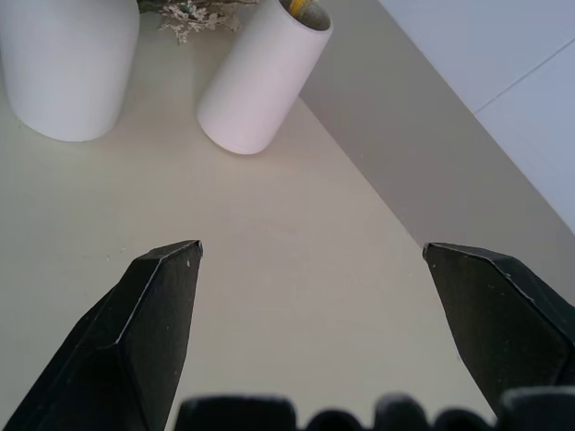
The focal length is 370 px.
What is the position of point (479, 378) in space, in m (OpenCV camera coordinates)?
(0.042, 0.036, 0.080)

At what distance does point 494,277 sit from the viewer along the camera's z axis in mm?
73

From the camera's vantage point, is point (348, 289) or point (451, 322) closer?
point (451, 322)

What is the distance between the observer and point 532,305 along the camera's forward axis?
0.211 feet

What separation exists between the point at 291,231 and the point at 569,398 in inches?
12.90

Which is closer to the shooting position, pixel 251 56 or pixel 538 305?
pixel 538 305

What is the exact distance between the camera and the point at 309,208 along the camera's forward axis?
40.8cm

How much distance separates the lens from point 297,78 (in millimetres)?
314

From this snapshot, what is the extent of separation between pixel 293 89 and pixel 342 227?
17.1 cm

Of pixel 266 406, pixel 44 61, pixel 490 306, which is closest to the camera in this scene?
pixel 266 406

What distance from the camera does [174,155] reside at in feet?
1.121

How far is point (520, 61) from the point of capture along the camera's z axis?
615 millimetres

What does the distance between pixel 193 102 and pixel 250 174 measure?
97mm

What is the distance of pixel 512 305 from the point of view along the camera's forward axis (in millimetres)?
68

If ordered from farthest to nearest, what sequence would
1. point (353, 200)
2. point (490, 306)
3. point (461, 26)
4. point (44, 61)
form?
point (461, 26) > point (353, 200) > point (44, 61) > point (490, 306)

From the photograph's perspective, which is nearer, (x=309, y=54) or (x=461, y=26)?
(x=309, y=54)

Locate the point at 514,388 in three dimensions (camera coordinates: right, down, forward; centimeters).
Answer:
(4.3, 3.3, 6.9)

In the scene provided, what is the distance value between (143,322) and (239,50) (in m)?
0.283

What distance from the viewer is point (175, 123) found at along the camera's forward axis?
0.358 metres

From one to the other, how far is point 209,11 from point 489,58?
506 millimetres

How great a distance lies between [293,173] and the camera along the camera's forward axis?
41.9 cm

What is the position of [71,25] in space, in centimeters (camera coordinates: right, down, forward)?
(-12.8, -11.3, 21.4)

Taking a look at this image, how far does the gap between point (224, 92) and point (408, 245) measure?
304 millimetres
